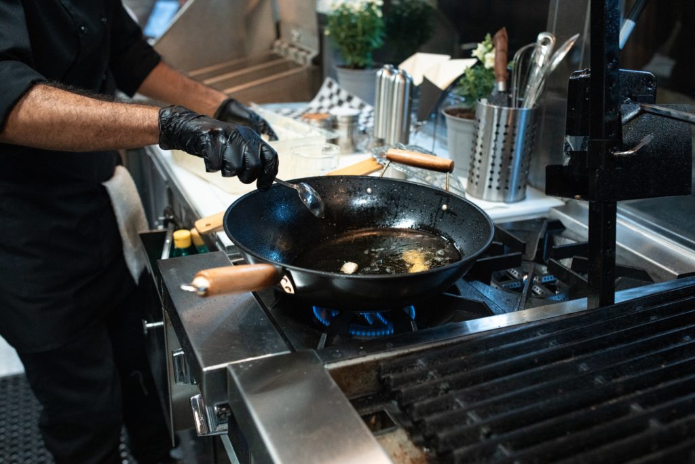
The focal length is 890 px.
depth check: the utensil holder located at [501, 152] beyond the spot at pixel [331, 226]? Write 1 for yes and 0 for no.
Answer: 1
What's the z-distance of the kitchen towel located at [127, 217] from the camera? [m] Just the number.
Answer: 1.6
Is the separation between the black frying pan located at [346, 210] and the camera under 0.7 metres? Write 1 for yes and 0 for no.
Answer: 0
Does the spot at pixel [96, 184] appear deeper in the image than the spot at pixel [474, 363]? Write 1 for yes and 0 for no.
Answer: 1
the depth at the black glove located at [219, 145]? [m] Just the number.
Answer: 1.1
